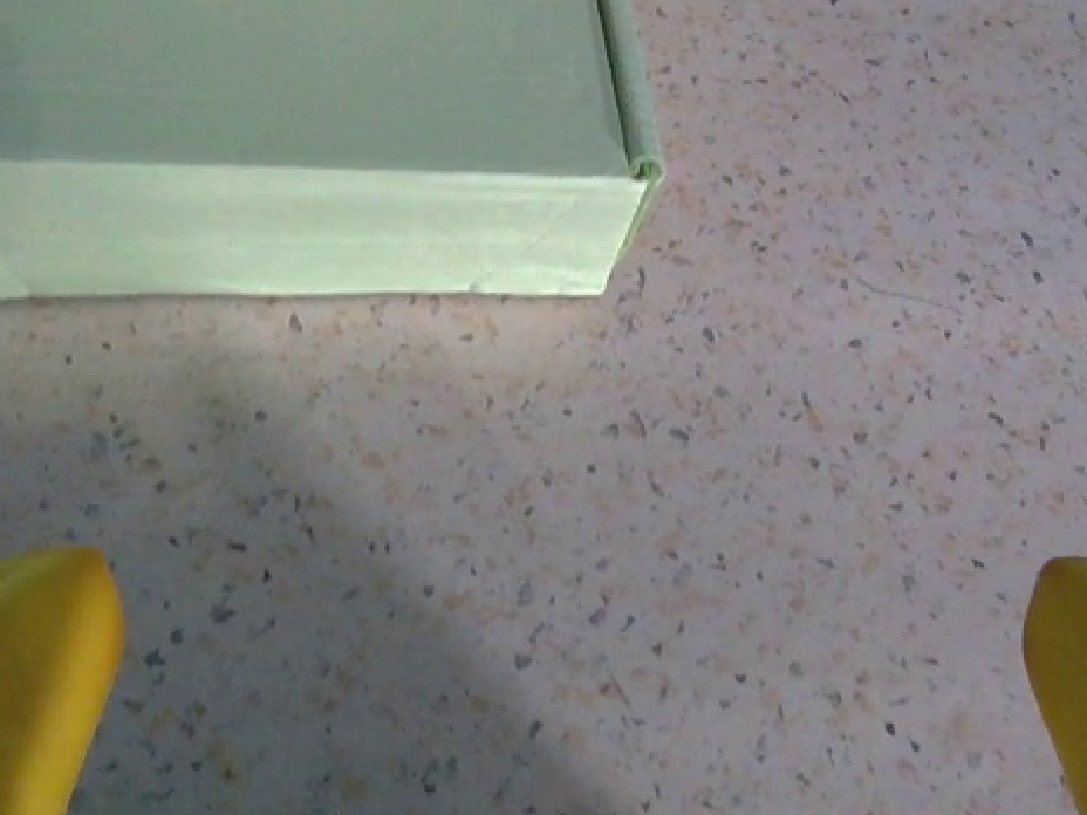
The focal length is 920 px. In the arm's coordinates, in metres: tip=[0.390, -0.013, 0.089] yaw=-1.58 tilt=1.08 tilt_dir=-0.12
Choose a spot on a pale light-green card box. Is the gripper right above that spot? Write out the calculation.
Pale light-green card box: at (141, 45)
Where the gripper would land: (474, 716)
Offset right in the image ≈ -0.073 m
Offset up in the image ≈ 0.101 m
Image right, in the arm's axes = (cos(yaw), sin(yaw)) = (cos(-1.58), sin(-1.58)) = (-0.009, -1.000)
Image up, in the arm's axes = (-sin(yaw), cos(yaw)) = (1.000, -0.009)
Move = offset right * image right + offset up * image up = -0.073 * (-0.009, -1.000) + 0.101 * (1.000, -0.009) = (0.102, 0.072) m
Target = tip + move = (0.390, -0.013) + (0.102, 0.072) = (0.492, 0.059) m
Length of the move = sqrt(0.102^2 + 0.072^2) = 0.125 m
Lined up (within 0.02 m)? 0.125 >= 0.02, so no
